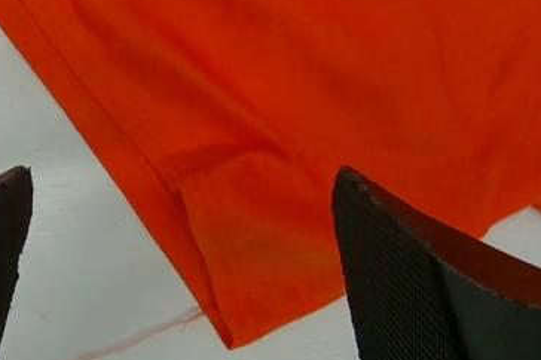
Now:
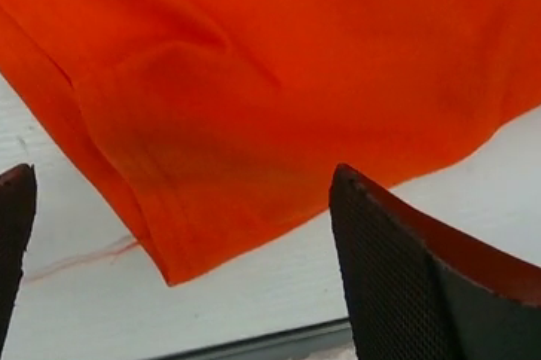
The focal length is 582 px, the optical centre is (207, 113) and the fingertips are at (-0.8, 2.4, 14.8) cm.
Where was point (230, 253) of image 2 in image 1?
[281, 321]
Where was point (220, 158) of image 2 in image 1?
[277, 243]
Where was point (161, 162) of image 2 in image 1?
[231, 247]
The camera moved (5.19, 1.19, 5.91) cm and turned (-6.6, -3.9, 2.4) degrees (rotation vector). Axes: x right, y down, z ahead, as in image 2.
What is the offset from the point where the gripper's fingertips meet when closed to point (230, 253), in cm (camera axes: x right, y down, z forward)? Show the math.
Same point in image 1: (281, 321)
Lens distortion: small
Corrected for the turn = (281, 321) rotated by (6.6, 3.9, -2.4) degrees = (326, 246)
Shift in x = 326 − 230 = 96 px
Pixels from centre = 326 − 207 = 119 px
Depth = (focal length × move right − pixels from centre × move ahead) / shift = (582 × 5.19 − 119 × 5.91) / 96 = (3020.58 − 703.29) / 96 = 2317.29 / 96 = 24.1 cm
Right of the camera = (x − centre x) × depth / focal length = (230 − 207) × 24.1 / 582 = 1.0 cm
Down from the camera = (y − centre y) × depth / focal length = (253 − 113) × 24.1 / 582 = 5.8 cm
From the fingertips = (right, down, depth) − fingertips = (1.0, 5.8, 24.1) − (-0.8, 2.4, 14.8) = (1.8, 3.4, 9.3) cm
Between the fingers? no
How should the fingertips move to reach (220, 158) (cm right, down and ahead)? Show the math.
Same point in image 1: (277, 243)
Lens distortion: small
Corrected for the turn = (277, 243) rotated by (6.6, 3.9, -2.4) degrees = (320, 171)
Shift in x = 320 − 220 = 100 px
Pixels from centre = 320 − 207 = 113 px
Depth = (focal length × move right − pixels from centre × move ahead) / shift = (582 × 5.19 − 113 × 5.91) / 100 = (3020.58 − 667.83) / 100 = 2352.75 / 100 = 23.5 cm
Right of the camera = (x − centre x) × depth / focal length = (220 − 207) × 23.5 / 582 = 0.5 cm
Down from the camera = (y − centre y) × depth / focal length = (158 − 113) × 23.5 / 582 = 1.8 cm
From the fingertips = (right, down, depth) − fingertips = (0.5, 1.8, 23.5) − (-0.8, 2.4, 14.8) = (1.3, -0.6, 8.7) cm
Between the fingers? no
